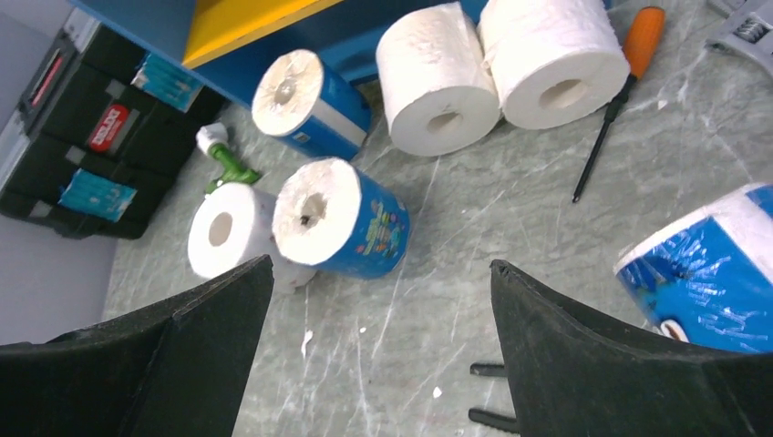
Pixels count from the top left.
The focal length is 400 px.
**If I tell someone standing where the camera is to look left of the blue roll at pixel (310,108) to find the orange-handled screwdriver at pixel (645,32), is that correct advice?**
no

**If this photo were printed as a transparency, would the orange-handled screwdriver at pixel (645,32) appear on the left or right when viewed face-up?**
right

